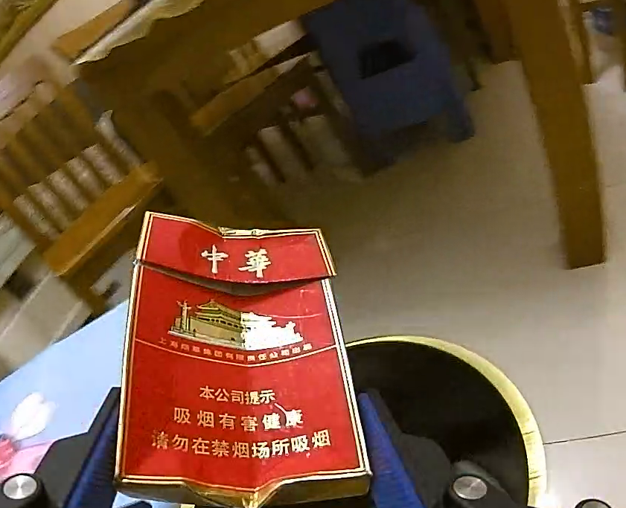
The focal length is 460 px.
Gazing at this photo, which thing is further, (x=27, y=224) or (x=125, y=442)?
(x=27, y=224)

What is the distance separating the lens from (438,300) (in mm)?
984

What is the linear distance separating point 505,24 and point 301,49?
885 millimetres

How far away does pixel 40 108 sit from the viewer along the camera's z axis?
115.9 cm

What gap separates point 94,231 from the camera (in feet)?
3.238

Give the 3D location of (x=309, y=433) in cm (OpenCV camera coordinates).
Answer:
(0.0, 4.4, 10.8)

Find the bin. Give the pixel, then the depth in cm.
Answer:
[527,444], 22.9 cm

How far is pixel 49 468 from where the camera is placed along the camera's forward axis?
0.074 meters

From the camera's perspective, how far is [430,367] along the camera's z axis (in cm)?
31.3

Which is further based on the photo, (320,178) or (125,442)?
(320,178)

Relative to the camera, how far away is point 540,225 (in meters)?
0.986

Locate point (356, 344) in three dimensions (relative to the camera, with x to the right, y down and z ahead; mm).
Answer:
(34, 67, 339)

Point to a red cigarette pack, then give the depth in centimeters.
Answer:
(237,355), 12.1 centimeters

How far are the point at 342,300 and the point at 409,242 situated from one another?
0.764 feet

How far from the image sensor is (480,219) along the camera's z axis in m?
1.107

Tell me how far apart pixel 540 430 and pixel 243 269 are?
0.712 metres

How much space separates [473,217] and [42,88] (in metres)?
1.290

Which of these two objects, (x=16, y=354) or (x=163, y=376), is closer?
(x=163, y=376)

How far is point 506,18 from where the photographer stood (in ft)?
1.852
